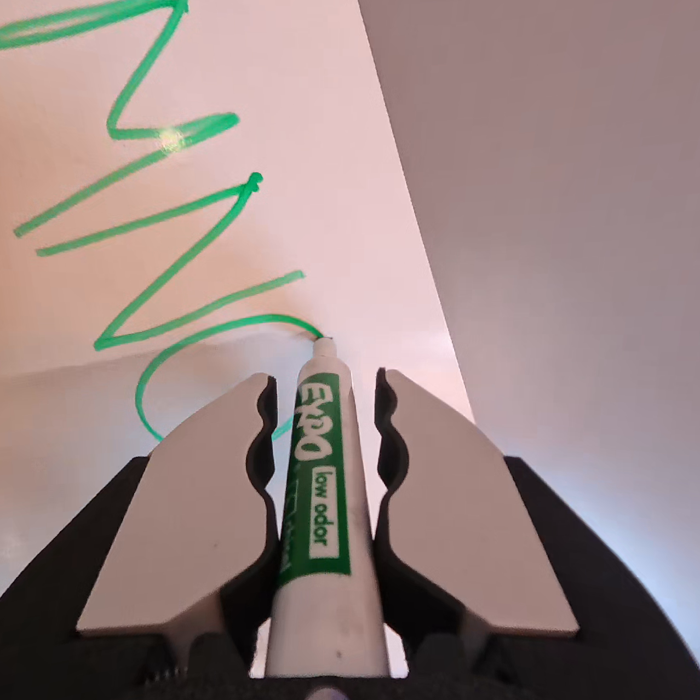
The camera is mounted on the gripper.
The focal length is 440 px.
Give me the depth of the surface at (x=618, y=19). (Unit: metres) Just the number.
0.17
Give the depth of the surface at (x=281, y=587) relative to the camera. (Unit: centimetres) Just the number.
7
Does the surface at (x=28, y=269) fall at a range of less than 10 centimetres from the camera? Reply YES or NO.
NO.
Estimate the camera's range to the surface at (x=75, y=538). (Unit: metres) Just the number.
0.07
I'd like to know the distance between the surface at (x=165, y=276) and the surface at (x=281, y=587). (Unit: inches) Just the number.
5
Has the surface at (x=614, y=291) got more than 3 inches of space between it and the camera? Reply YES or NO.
YES.
